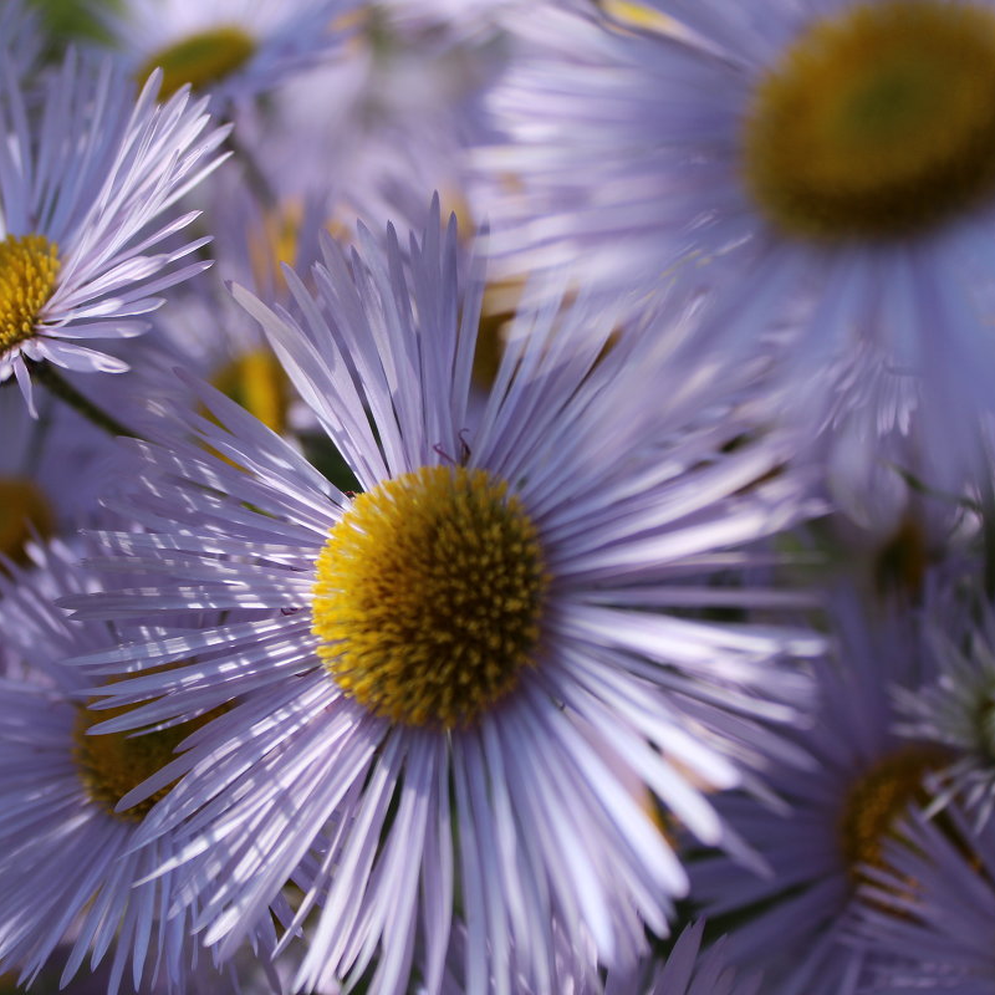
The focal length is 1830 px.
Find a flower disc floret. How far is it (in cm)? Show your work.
Position in the image: (430, 597)
Edge pixels: (394, 719), (467, 469)
Size in the image = sqrt((467 - 394)^2 + (719 - 469)^2) = 260 px
Physical size ≈ 1.5 cm
Depth = focal length * physical size / size in the image = 1830 * 1.5 / 260 = 10.6 cm
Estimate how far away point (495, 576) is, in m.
0.101
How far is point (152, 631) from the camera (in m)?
0.102
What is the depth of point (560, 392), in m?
0.099
